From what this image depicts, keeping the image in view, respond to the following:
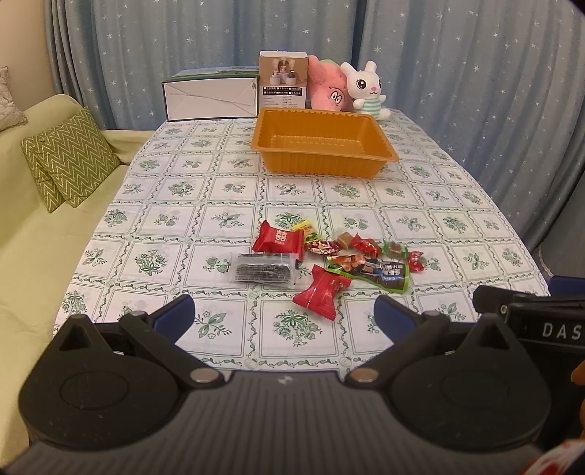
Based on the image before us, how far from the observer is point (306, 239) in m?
0.380

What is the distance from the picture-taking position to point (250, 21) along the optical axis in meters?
0.811

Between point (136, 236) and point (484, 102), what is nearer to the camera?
point (136, 236)

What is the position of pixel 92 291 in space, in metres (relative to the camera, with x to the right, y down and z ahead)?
(-0.265, 0.083, 0.302)

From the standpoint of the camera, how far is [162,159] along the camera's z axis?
541 mm

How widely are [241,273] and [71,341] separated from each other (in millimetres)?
258

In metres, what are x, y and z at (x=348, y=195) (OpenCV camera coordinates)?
(0.113, -0.064, 0.472)

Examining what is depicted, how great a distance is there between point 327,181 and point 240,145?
0.731ft

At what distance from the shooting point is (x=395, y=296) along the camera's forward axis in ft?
1.058

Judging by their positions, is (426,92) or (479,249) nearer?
(479,249)

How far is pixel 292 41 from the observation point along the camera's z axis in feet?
2.714

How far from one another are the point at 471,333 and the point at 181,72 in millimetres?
919

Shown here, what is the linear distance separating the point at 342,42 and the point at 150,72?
0.844m

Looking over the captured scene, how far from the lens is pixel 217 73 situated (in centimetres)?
66.0

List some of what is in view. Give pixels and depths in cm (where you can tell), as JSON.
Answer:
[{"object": "brown carton", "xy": [282, 79], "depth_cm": 66.2}, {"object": "white box", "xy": [210, 96], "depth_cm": 66.5}, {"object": "empty orange tray", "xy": [322, 144]}, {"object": "pink plush", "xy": [327, 86], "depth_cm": 69.2}, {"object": "white rabbit plush", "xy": [368, 90], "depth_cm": 65.9}, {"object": "green-edged bag", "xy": [369, 270], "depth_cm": 33.0}]

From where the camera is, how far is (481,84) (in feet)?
2.358

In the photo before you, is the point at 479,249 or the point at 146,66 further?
the point at 146,66

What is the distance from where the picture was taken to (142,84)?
1.031 metres
